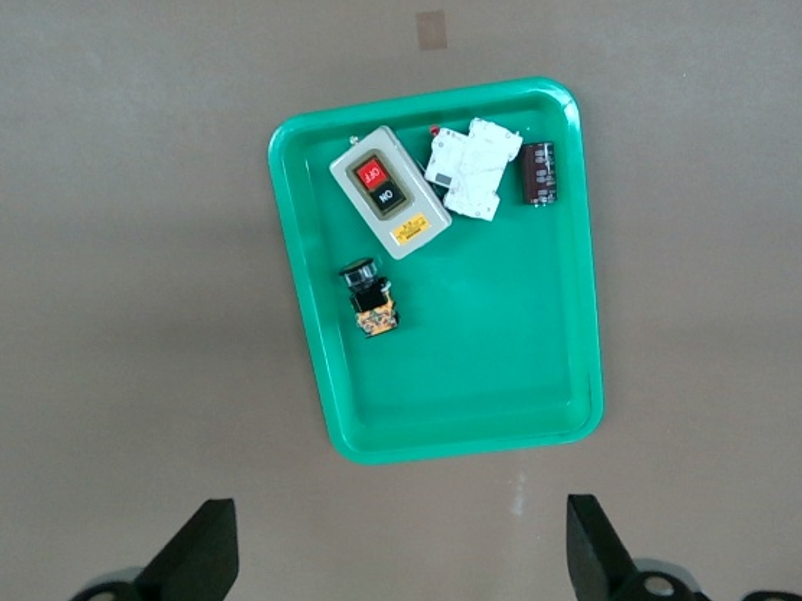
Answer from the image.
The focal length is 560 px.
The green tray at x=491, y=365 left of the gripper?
No.
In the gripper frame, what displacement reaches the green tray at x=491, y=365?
Right by 0.059 m; down by 0.038 m; forward by 0.375 m.
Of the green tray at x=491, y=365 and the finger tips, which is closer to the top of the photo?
The green tray at x=491, y=365.
